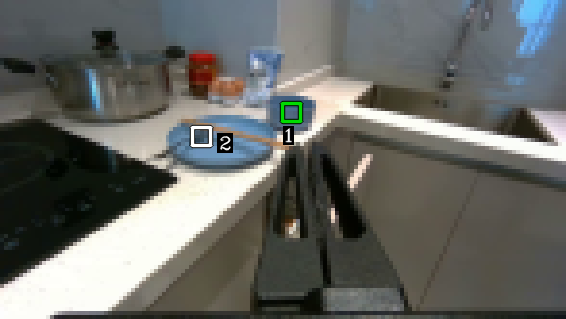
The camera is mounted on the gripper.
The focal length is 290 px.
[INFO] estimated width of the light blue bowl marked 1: 10.6 cm
